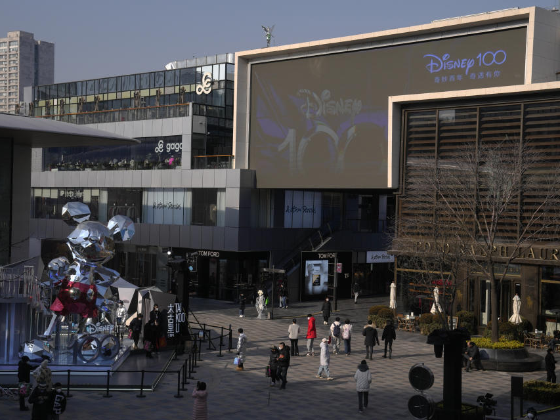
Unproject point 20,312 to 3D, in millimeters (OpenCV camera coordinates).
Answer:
(-8346, 3277, 23345)

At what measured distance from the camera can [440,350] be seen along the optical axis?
582 inches

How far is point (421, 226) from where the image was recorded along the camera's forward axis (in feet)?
115

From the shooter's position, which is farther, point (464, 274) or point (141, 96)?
point (141, 96)

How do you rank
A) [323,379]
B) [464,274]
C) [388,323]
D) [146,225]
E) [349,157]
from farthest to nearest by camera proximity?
[146,225] → [349,157] → [464,274] → [388,323] → [323,379]

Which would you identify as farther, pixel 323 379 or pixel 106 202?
pixel 106 202

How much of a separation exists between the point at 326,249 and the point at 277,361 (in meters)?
26.2

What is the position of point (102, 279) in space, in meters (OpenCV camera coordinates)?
(-5.88, 2.30, 24.14)

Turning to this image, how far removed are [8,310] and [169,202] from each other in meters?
27.0

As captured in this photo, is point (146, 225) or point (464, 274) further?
point (146, 225)

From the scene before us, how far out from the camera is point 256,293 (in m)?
45.0

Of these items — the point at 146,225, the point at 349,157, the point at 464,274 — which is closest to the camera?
the point at 464,274

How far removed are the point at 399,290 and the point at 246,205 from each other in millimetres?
11151

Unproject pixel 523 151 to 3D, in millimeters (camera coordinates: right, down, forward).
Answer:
(10622, -2534, 31965)

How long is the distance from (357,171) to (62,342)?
66.8 feet

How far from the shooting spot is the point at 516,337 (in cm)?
3113

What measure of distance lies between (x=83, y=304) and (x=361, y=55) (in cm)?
2327

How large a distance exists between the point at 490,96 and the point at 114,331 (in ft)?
64.4

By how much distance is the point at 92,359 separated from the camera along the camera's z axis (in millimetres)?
23870

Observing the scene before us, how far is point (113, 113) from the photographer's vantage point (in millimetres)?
54426

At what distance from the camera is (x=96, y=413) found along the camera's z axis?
1921 centimetres

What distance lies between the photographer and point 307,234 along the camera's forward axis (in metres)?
49.6

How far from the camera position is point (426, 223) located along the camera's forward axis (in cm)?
3455
